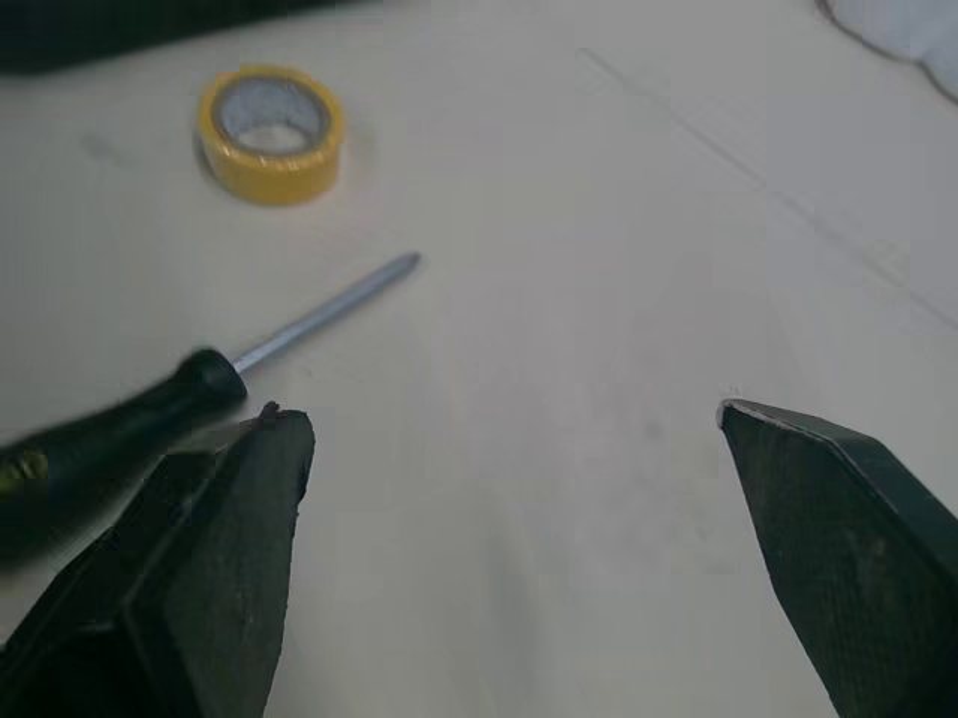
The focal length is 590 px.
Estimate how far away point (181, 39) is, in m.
0.210
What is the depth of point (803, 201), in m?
0.257
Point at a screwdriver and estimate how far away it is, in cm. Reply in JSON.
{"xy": [65, 464], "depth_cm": 13.9}
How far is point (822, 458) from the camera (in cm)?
7.2
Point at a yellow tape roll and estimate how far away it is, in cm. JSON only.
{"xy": [271, 123], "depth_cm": 20.2}
